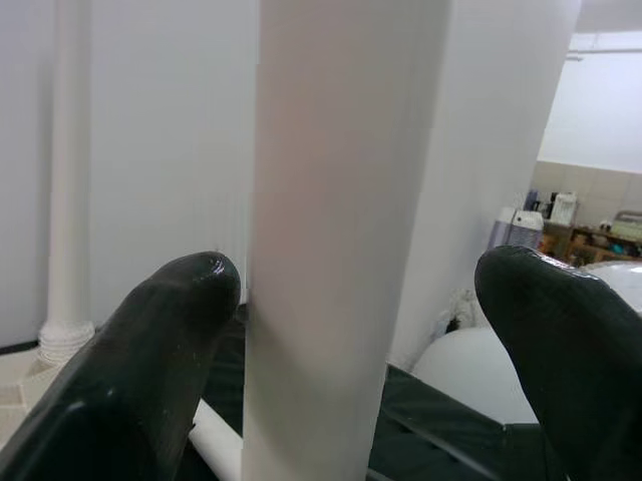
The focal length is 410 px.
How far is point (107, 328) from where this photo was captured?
0.214ft

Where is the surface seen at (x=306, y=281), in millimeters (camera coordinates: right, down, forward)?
(-3, 8, 77)

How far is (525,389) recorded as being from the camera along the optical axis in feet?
0.259

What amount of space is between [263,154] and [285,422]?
0.058 m

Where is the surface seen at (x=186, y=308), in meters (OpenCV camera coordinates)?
(-0.025, 0.012, 0.075)

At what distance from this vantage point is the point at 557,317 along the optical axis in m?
0.072

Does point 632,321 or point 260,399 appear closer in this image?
point 632,321

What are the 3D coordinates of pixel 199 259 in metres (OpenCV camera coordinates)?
(-0.028, 0.004, 0.092)

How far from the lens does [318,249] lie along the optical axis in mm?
75

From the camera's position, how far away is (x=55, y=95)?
0.381m

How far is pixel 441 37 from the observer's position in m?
0.069

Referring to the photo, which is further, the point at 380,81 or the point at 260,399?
the point at 260,399

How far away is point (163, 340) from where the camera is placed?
66 mm

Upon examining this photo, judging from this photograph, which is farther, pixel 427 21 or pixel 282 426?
pixel 282 426

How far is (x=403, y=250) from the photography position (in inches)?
3.24

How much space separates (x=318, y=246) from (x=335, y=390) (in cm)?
3.1

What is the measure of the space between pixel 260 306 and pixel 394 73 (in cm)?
5.2

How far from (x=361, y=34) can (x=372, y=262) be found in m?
0.039

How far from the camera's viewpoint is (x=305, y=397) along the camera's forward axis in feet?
0.278

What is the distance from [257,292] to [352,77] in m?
0.046

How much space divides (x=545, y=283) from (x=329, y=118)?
0.168 feet
